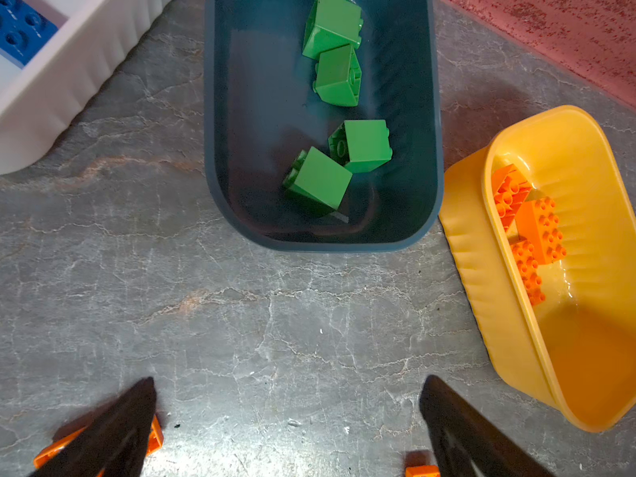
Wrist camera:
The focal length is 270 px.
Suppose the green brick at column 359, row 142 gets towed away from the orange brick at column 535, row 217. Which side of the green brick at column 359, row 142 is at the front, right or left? left
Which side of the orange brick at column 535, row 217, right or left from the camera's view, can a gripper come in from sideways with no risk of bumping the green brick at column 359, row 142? right
